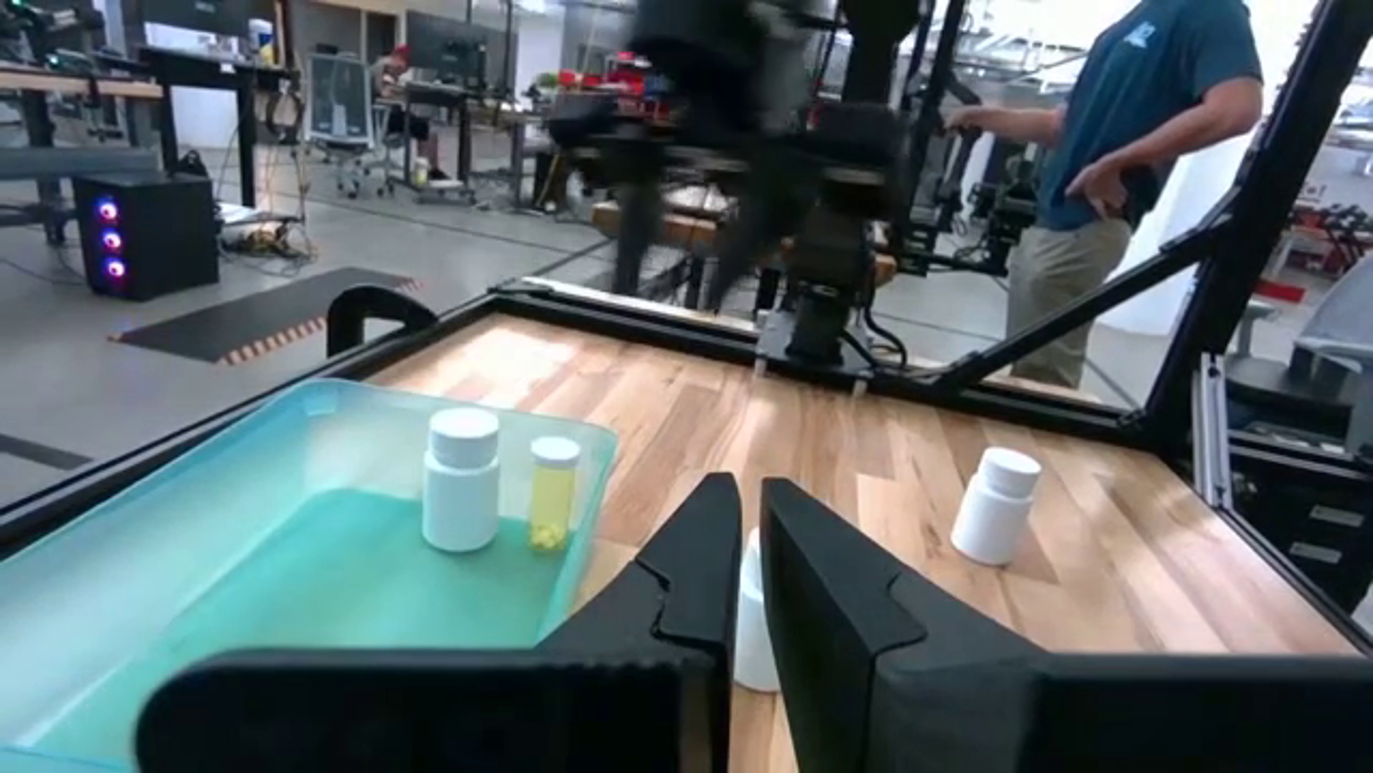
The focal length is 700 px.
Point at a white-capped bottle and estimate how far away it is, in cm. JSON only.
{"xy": [464, 428], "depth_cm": 36.9}
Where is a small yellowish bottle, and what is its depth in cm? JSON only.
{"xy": [554, 449], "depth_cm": 38.2}
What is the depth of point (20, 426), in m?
1.960
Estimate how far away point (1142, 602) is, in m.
0.453
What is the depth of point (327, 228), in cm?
451.2
